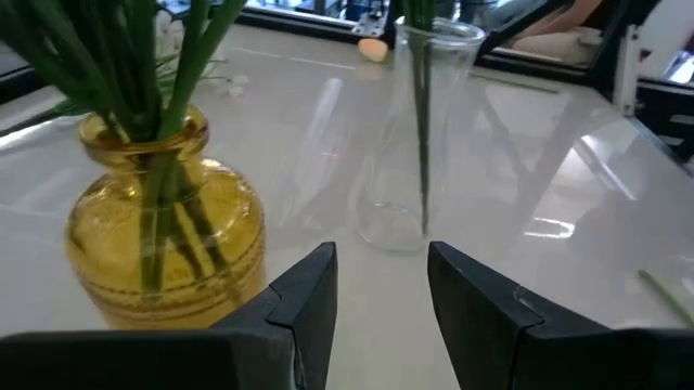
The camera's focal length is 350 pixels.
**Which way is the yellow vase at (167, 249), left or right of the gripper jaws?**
Confirmed: left.

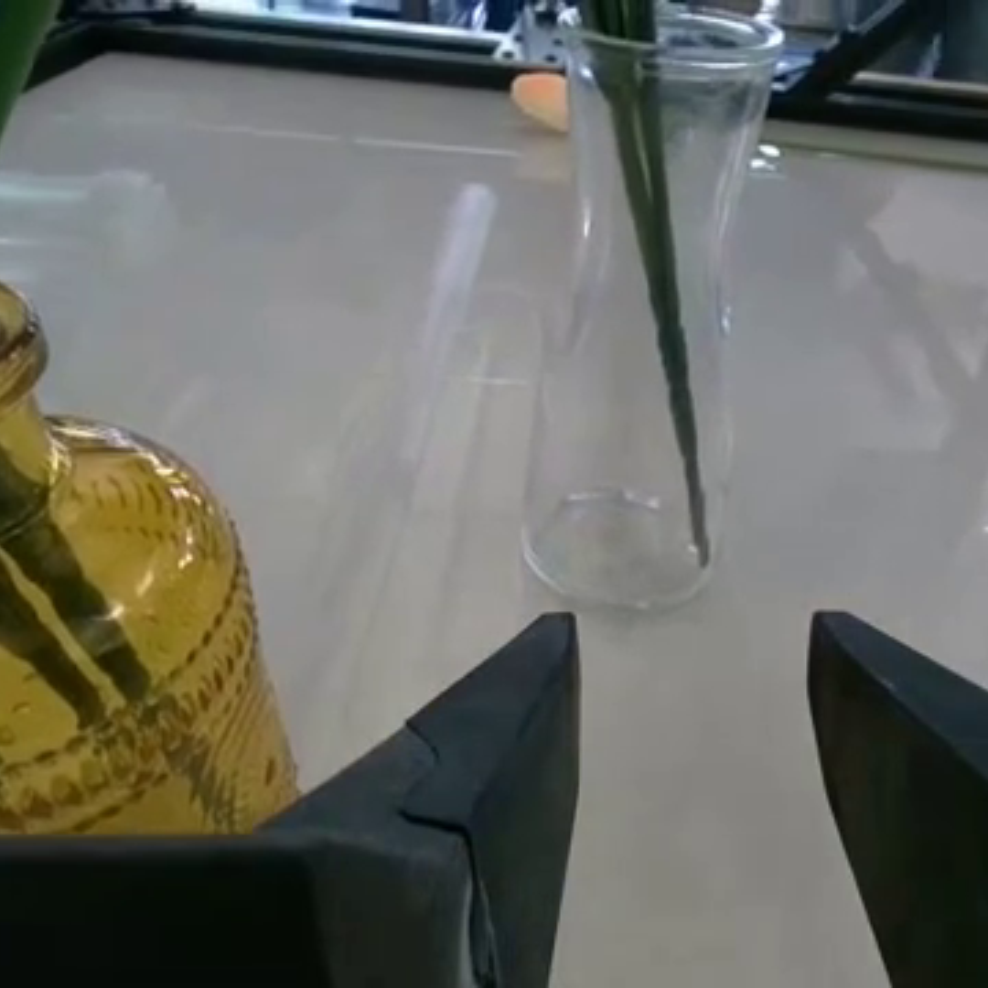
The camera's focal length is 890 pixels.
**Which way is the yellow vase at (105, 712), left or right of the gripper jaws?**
Confirmed: left.

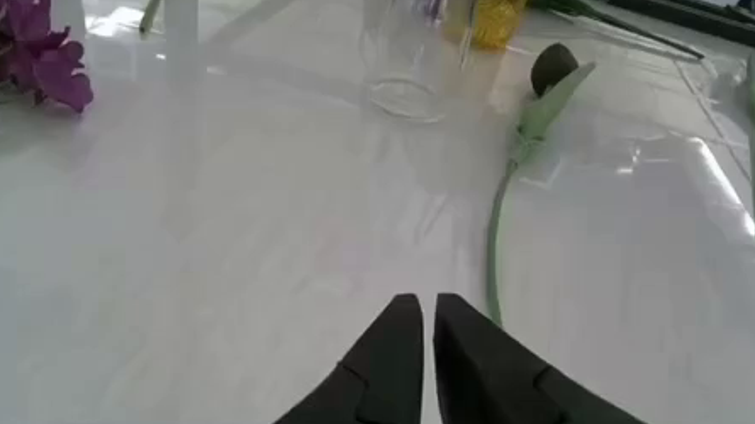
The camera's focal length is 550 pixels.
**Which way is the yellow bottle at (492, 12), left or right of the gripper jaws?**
Confirmed: right.

